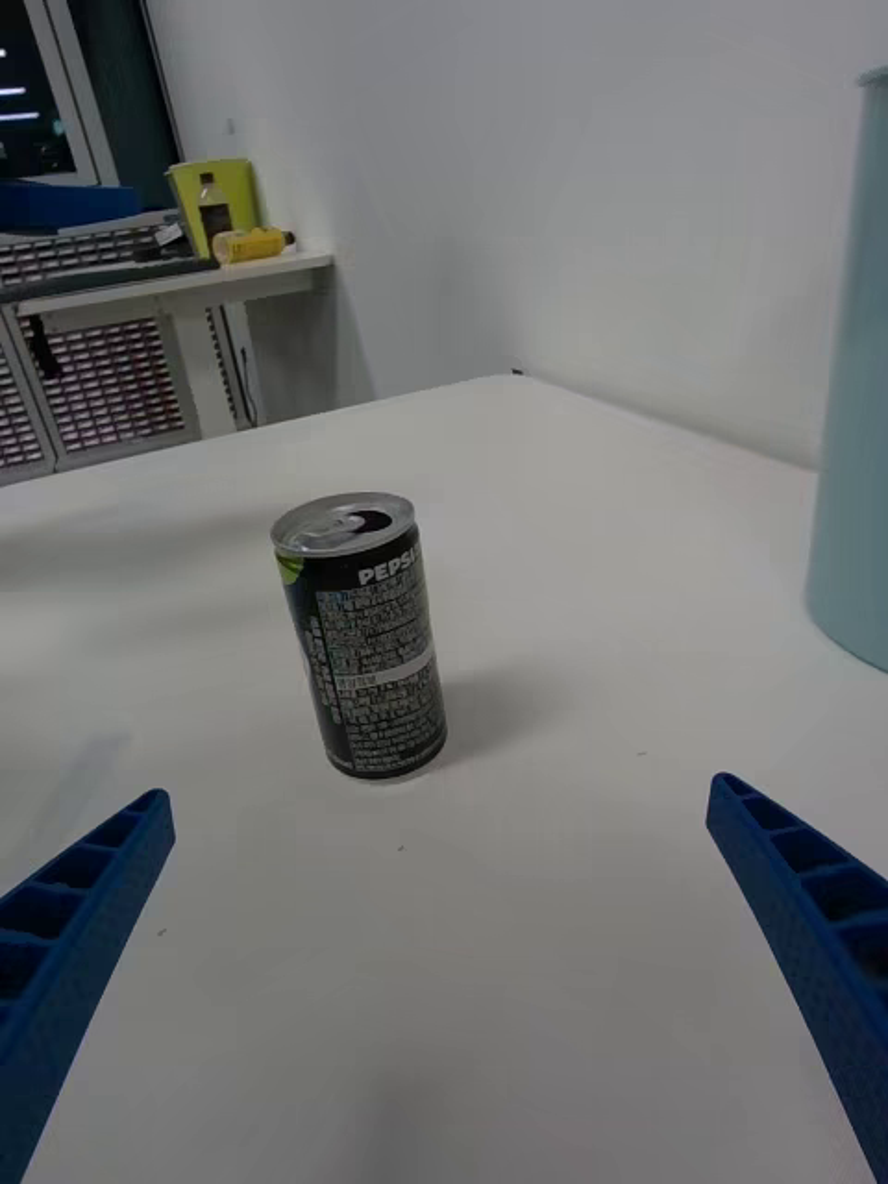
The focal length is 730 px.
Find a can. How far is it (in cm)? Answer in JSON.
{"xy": [363, 633], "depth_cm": 25.7}
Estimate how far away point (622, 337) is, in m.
0.692
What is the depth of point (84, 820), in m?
0.291
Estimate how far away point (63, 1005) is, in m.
0.094
